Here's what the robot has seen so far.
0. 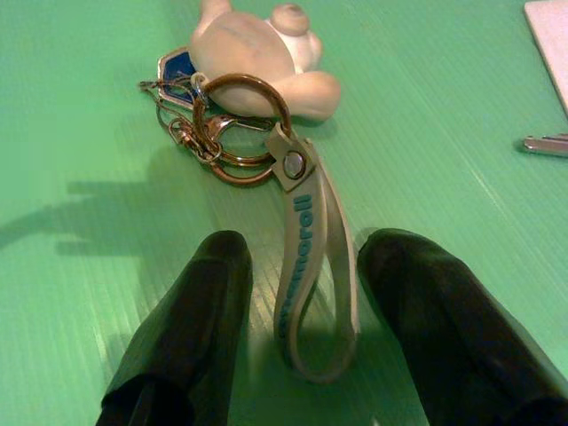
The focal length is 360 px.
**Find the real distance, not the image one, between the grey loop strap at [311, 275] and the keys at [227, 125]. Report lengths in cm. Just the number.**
6.0

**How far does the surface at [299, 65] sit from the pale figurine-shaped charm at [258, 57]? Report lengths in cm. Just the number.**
1.5

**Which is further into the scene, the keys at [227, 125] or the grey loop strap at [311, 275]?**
keys

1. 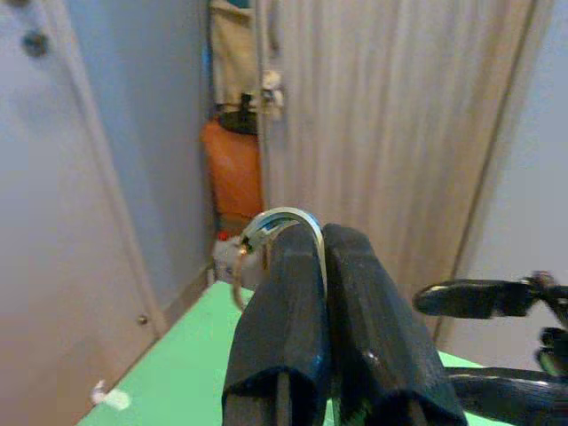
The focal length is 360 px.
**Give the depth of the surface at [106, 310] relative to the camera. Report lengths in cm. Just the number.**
90.2

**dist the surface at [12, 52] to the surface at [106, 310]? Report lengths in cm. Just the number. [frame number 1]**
59.4

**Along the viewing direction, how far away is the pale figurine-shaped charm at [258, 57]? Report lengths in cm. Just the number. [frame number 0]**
11.2

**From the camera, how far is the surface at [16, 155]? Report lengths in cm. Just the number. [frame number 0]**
11.9

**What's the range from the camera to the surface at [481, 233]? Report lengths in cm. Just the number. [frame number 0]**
11.4

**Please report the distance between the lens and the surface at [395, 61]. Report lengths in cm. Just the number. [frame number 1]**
70.8

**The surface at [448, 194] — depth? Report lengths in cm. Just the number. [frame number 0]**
12.0

